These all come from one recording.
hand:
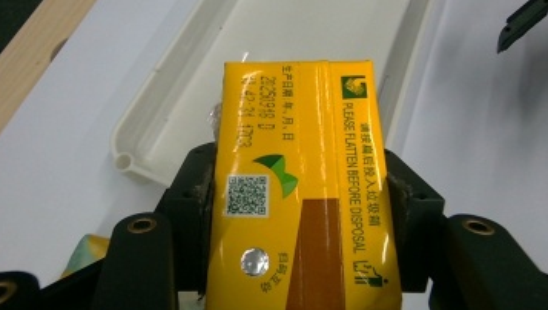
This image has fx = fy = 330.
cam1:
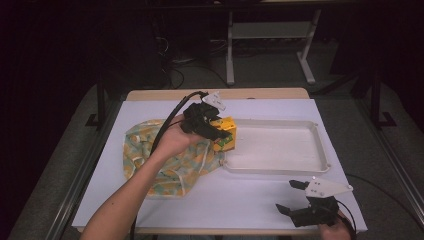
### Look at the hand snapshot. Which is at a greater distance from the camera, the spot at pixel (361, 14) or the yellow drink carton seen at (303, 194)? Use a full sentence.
Between the spot at pixel (361, 14) and the yellow drink carton seen at (303, 194), the greater distance from the camera belongs to the spot at pixel (361, 14).

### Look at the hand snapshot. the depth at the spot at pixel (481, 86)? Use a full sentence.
The distance between the lens and the spot at pixel (481, 86) is 30.6 cm.

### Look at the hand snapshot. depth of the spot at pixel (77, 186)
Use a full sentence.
Along the camera's viewing axis, the spot at pixel (77, 186) is 28.5 cm out.

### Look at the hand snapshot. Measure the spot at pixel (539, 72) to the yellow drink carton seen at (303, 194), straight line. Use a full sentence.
Measured point to point, the spot at pixel (539, 72) and the yellow drink carton seen at (303, 194) are 34.4 cm apart.

